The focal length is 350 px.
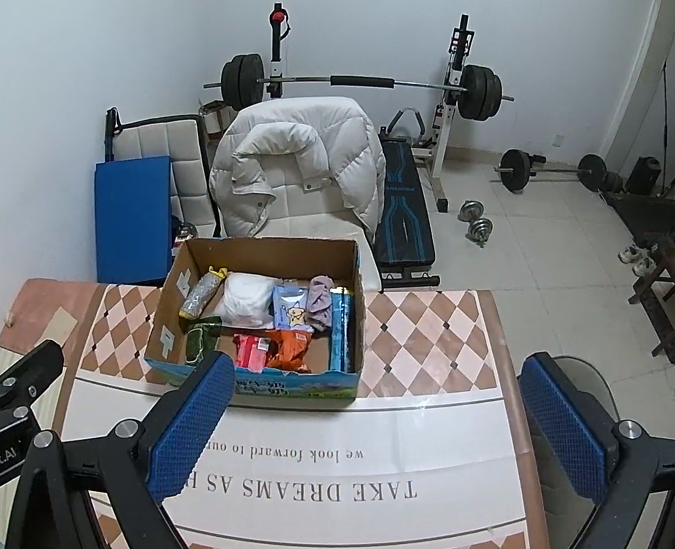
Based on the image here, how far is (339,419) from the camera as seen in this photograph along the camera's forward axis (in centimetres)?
53.2

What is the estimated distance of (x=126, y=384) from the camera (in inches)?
21.46

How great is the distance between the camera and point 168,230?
1.066 m

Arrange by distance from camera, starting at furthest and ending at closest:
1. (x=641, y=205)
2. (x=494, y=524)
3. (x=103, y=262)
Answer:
1. (x=641, y=205)
2. (x=103, y=262)
3. (x=494, y=524)

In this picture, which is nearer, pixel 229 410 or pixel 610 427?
pixel 610 427

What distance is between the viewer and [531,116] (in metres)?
1.924

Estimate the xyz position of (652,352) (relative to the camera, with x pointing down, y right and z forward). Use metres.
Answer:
(0.452, 1.628, 1.220)

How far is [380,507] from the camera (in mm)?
435

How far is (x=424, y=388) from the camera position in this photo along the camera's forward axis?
1.839 feet

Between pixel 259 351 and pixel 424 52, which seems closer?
pixel 259 351

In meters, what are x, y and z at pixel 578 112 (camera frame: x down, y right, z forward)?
(-1.156, 1.697, 1.837)

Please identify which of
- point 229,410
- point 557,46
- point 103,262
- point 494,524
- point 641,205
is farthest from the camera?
point 641,205

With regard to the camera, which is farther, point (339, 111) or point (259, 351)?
point (339, 111)

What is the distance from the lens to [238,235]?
48.40 inches

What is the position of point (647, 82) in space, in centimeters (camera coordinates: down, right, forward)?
(-138.9, 221.8, 145.1)

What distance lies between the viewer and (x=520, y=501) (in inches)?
16.28

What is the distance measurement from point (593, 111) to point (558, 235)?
107.6cm

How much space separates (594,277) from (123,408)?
2.147 metres

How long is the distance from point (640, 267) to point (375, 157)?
1817 millimetres

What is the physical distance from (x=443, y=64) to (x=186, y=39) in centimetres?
149.5

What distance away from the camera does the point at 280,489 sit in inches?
17.86

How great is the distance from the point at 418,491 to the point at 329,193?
0.994m

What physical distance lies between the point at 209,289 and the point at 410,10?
1841 mm
